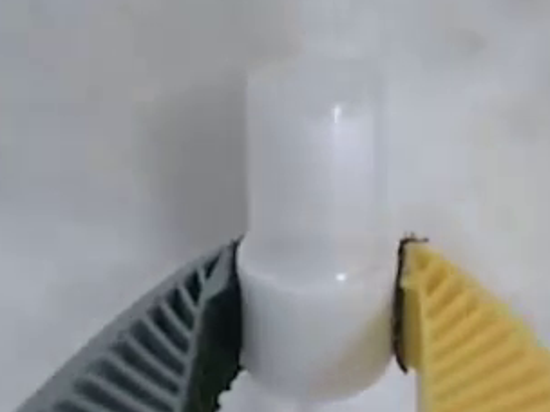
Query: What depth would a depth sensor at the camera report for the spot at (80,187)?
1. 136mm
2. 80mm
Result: 1. 136mm
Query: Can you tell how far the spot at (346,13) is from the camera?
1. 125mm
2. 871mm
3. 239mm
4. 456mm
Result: 1. 125mm
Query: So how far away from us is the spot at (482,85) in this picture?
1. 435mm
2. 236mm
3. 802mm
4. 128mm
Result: 4. 128mm
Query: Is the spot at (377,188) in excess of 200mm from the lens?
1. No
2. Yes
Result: 1. No
